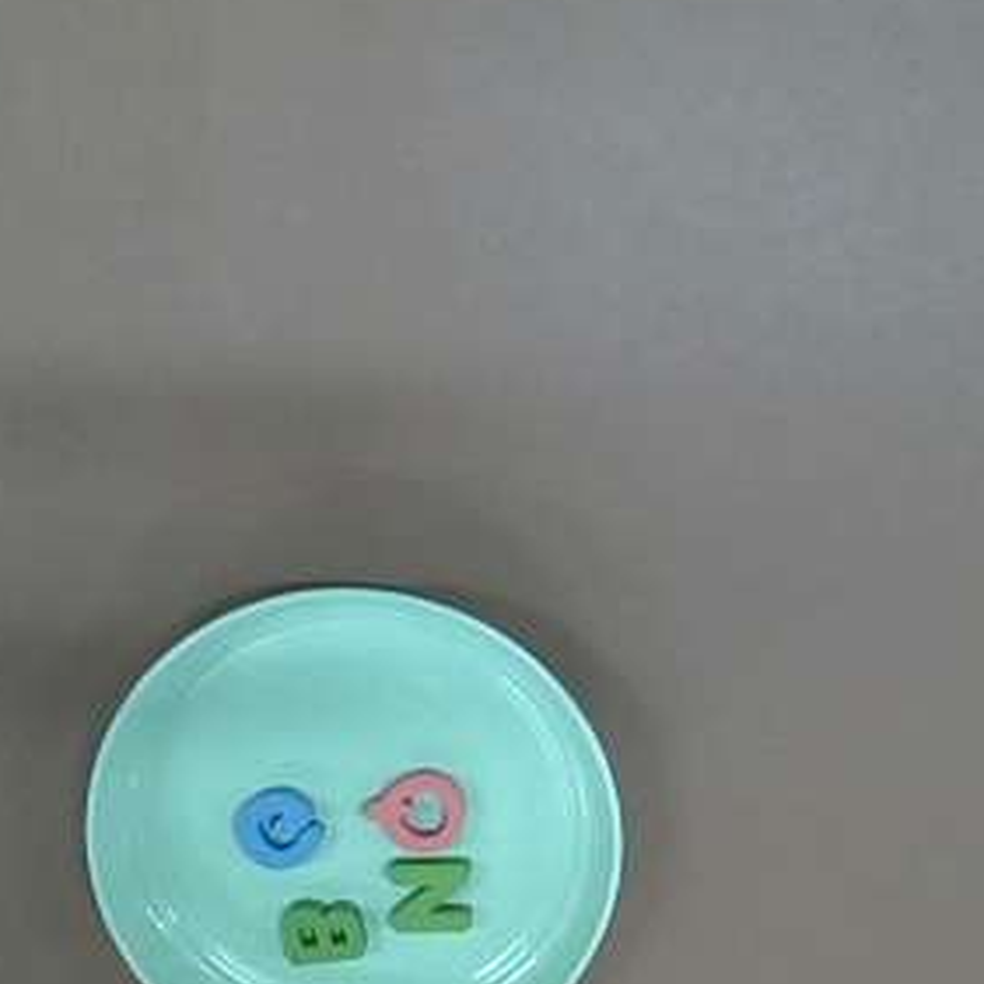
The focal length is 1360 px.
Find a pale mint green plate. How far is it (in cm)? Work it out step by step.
Location: (253, 898)
Edge pixels: (89, 836), (621, 836)
Span in the image = 621 - 89 = 532 px
Real span ~ 19.8 cm
Depth = focal length * real span / span in the image = 1360 * 19.8 / 532 = 50.6 cm
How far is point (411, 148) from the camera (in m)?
0.464
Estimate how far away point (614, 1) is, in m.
0.452
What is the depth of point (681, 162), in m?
0.464
